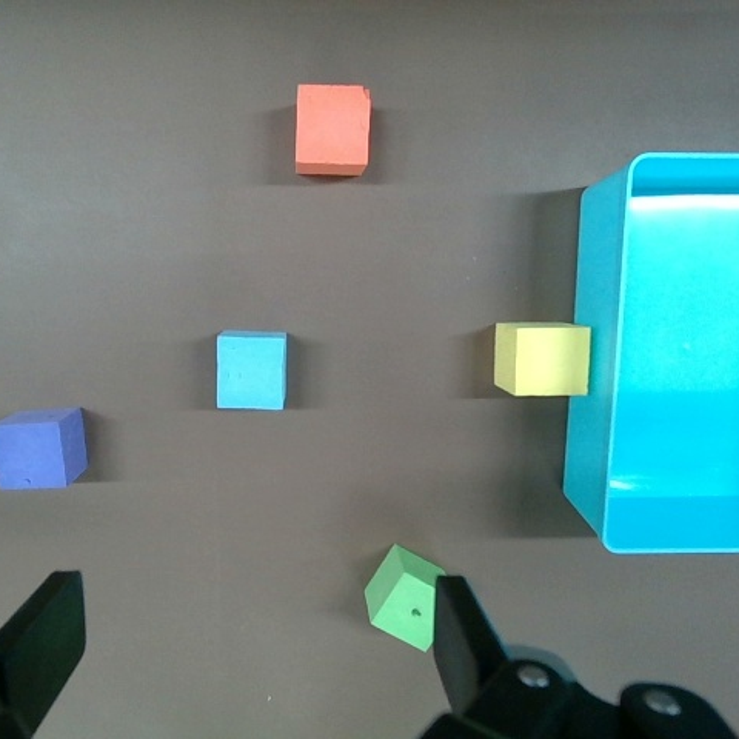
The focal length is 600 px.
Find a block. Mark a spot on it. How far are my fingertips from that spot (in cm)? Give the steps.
Where the fingertips would meet: pixel (264, 588), depth ~ 16.4 cm
Block: pixel (333, 111), depth ~ 47.8 cm
Forward = object depth - fingertip depth = 47.8 - 16.4 = 31.4 cm
Right of the fingertips ~ 3.4 cm
Down from the fingertips ~ -26.9 cm
Total distance = sqrt(forward**2 + right**2 + down**2) = sqrt(31.4**2 + 3.4**2 + (-26.9)**2) = 41.5 cm
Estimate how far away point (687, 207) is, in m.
0.55
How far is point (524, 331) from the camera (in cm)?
50.7
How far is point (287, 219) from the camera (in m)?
0.55
